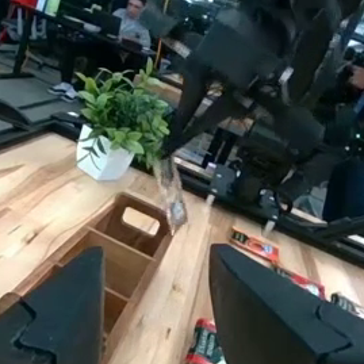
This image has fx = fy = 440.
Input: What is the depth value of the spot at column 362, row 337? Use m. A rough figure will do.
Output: Looks like 0.07 m.
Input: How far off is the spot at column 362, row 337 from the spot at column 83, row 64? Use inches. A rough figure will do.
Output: The distance is about 164 in.
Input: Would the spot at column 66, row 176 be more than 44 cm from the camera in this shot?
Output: yes
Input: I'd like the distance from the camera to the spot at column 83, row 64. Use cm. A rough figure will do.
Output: Its depth is about 398 cm.
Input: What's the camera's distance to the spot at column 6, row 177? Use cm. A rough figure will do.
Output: Somewhere near 54 cm.
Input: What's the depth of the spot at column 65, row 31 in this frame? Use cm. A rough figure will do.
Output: 392 cm from the camera.
